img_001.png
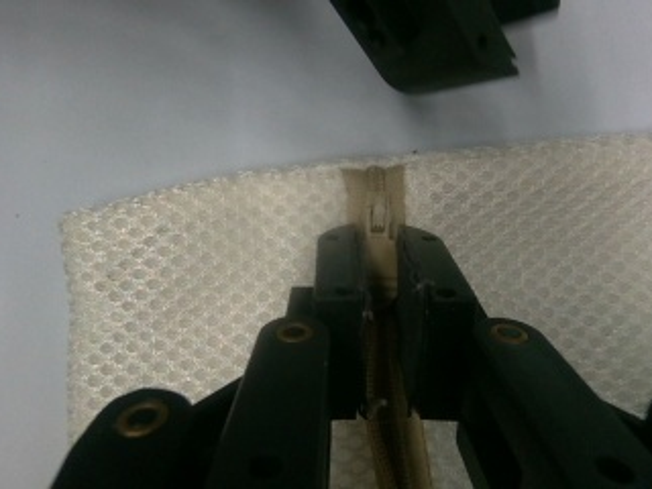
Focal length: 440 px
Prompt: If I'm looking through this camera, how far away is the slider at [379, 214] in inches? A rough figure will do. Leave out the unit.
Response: 4

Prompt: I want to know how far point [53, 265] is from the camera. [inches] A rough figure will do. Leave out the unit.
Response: 5

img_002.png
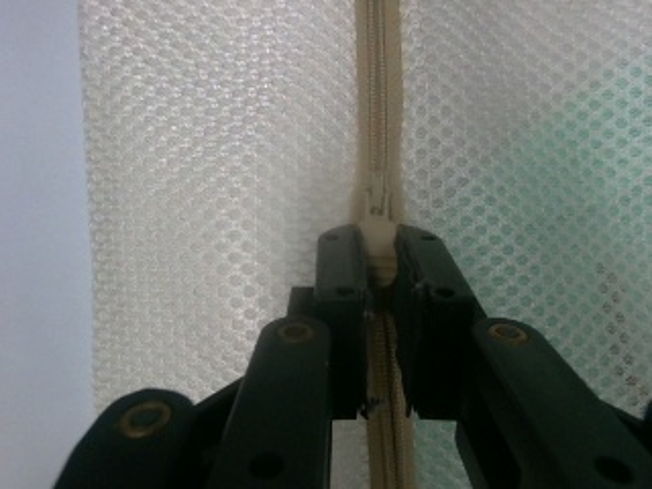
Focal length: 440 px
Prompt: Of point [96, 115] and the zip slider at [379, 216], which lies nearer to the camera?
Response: zip slider at [379, 216]

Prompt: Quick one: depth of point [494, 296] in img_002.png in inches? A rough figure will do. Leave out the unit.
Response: 5

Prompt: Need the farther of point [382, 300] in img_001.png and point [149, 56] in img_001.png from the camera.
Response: point [149, 56] in img_001.png

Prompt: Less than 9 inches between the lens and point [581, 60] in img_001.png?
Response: yes

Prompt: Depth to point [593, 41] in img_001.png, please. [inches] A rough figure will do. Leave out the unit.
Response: 5

